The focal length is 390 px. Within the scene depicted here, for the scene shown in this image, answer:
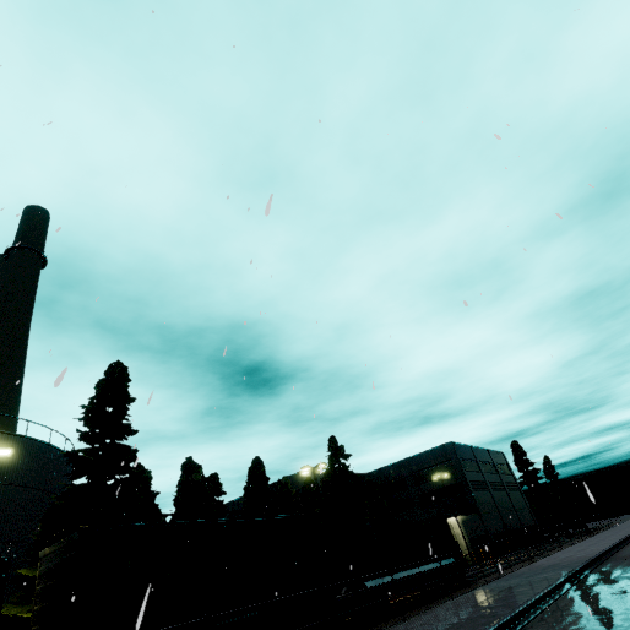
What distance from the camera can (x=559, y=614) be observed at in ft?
44.4

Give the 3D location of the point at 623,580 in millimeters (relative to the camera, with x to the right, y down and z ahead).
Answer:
(13287, 11684, 17303)

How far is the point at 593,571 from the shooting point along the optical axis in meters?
21.7

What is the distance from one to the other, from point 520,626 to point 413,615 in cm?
766

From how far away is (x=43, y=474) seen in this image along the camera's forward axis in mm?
24814

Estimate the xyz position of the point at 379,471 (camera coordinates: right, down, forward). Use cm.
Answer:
(1042, 2657, 6468)

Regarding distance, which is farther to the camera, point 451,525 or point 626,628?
point 451,525

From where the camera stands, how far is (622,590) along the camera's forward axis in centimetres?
1532

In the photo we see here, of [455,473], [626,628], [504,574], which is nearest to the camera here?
[626,628]

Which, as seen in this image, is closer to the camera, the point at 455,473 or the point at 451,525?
the point at 451,525

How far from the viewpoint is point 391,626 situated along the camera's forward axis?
17.8m

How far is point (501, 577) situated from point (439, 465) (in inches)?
1340

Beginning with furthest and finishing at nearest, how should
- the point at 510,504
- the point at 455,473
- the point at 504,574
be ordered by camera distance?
the point at 510,504 → the point at 455,473 → the point at 504,574

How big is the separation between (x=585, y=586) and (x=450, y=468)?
1661 inches

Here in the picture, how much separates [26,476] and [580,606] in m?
29.3

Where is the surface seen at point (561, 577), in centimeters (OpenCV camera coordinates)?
(1220, 1328, 1969)

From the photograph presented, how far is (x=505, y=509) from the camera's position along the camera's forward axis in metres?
61.8

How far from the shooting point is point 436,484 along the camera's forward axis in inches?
2293

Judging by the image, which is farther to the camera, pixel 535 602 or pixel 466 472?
pixel 466 472

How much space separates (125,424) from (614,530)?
60.9 meters

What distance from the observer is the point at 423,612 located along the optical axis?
20117 millimetres

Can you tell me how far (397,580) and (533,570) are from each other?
38.2 ft

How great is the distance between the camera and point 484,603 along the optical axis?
17.3 m
